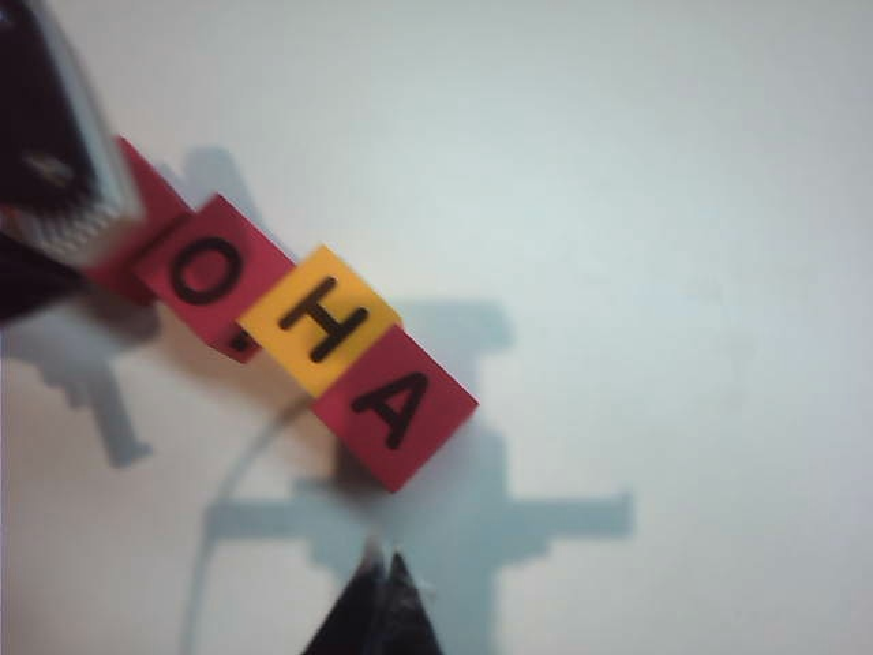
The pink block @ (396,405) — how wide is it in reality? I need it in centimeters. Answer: The true width of the pink block @ (396,405) is 5.0 cm.
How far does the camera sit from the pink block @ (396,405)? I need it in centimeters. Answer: Along the camera's viewing axis, the pink block @ (396,405) is 25.7 cm out.
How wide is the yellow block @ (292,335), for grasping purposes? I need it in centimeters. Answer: Measured across, the yellow block @ (292,335) comes to 4.9 cm.
